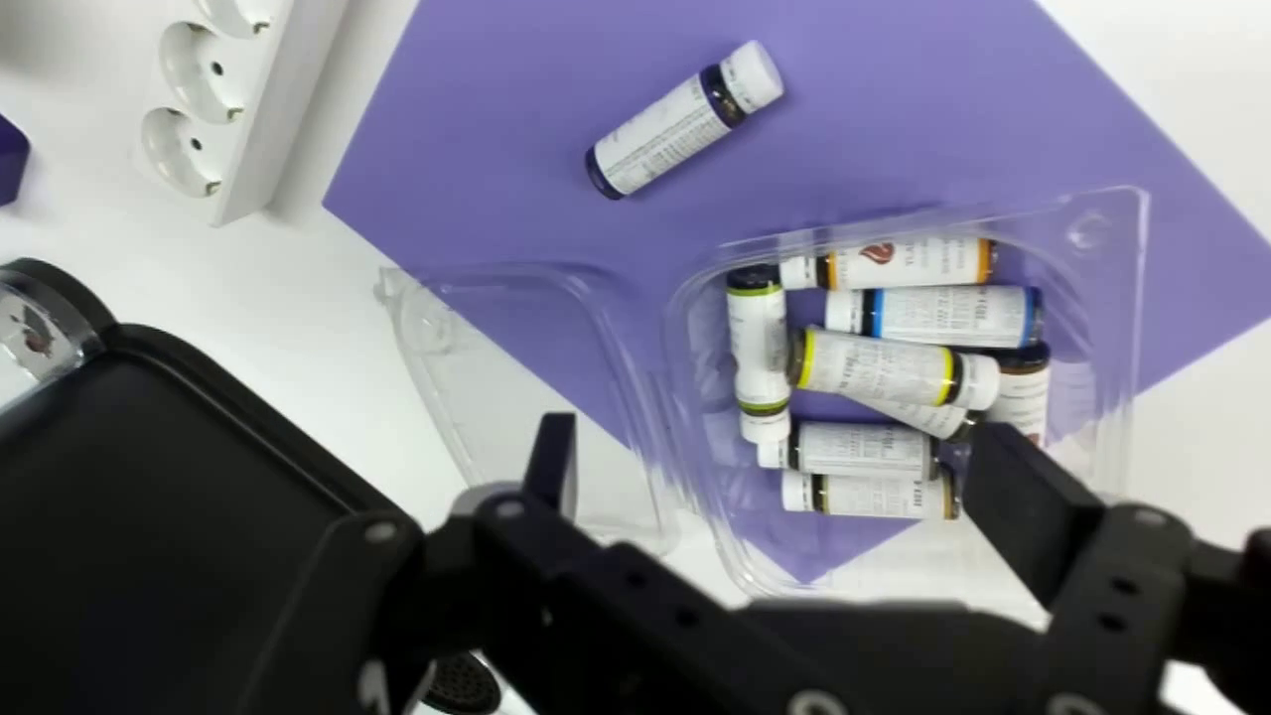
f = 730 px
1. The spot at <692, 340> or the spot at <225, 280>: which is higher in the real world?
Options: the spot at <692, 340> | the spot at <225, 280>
the spot at <692, 340>
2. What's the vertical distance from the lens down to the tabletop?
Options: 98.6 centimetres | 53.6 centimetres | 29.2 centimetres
29.2 centimetres
